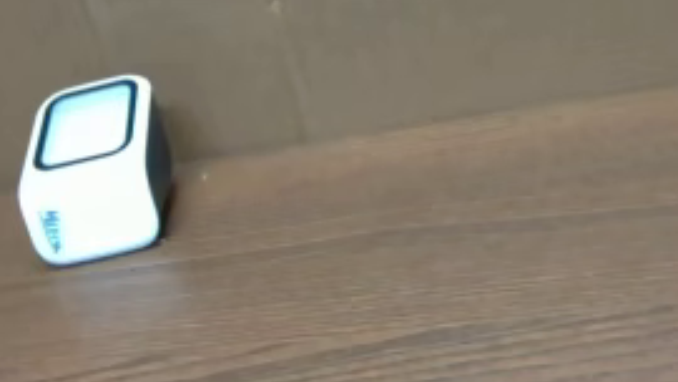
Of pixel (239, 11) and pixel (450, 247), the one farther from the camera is pixel (239, 11).
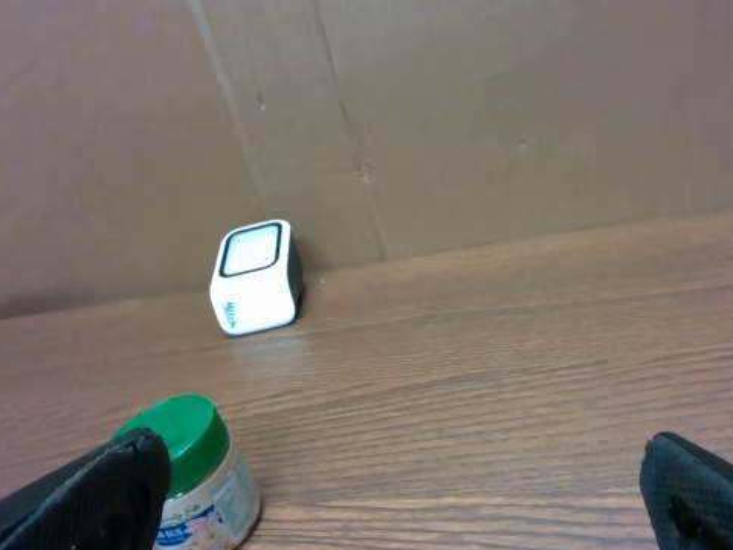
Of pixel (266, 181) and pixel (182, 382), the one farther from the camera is pixel (266, 181).
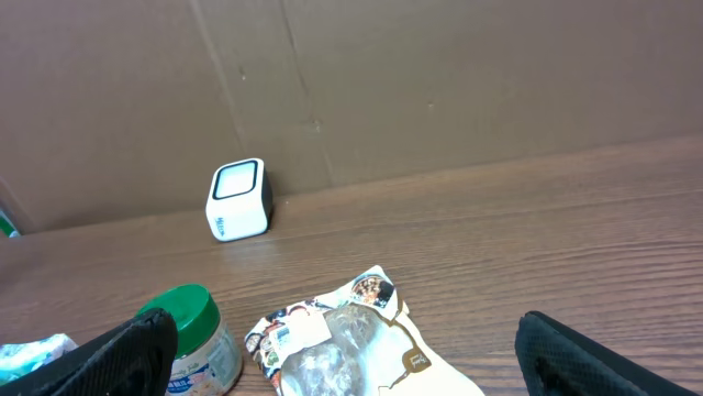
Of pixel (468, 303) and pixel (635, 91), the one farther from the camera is pixel (635, 91).
